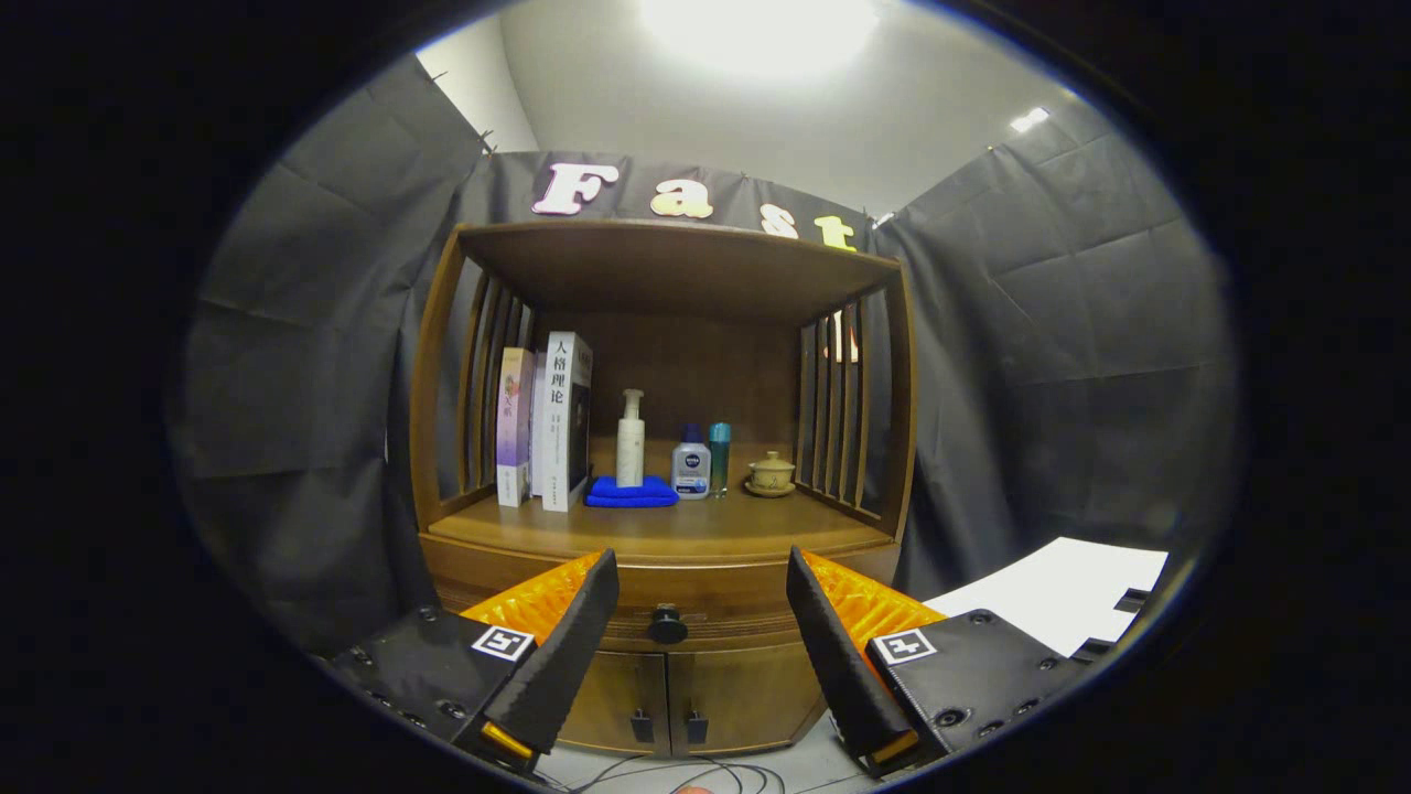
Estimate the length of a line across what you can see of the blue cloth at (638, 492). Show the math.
Real span ≈ 12.4 cm
Edge pixels: (589, 492), (675, 492)
Apparent span = 675 − 589 = 86 px
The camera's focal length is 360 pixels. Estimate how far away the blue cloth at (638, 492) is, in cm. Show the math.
Depth = focal length × real span / apparent span = 360 × 12.4 / 86 = 51.9 cm
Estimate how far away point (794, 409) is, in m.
0.72
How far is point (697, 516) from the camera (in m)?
0.47
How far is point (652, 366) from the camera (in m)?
0.67
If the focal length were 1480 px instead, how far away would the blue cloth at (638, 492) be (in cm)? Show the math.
Depth = focal length × real span / apparent span = 1480 × 12.4 / 86 = 213.4 cm
